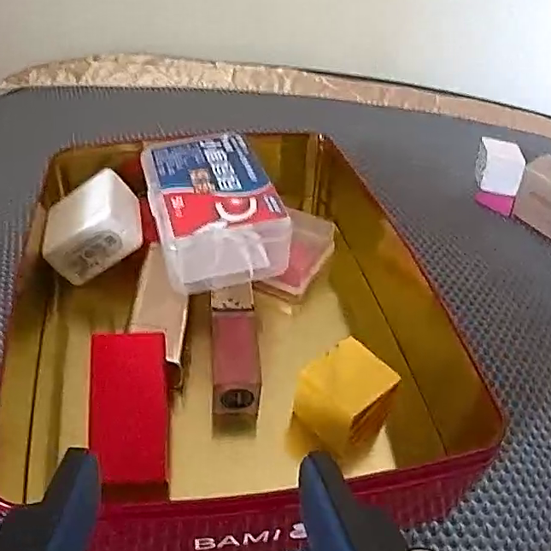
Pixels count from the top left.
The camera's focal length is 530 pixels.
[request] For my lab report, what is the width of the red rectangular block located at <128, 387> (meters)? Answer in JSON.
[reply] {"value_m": 0.032}
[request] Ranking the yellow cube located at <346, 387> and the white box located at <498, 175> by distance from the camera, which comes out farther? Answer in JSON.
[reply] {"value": "white box"}
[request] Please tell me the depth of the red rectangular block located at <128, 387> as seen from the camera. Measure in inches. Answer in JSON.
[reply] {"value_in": 8.1}
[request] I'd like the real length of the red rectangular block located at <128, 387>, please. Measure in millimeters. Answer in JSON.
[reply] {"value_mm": 61}
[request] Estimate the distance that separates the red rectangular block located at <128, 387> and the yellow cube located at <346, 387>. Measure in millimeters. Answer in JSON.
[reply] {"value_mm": 86}
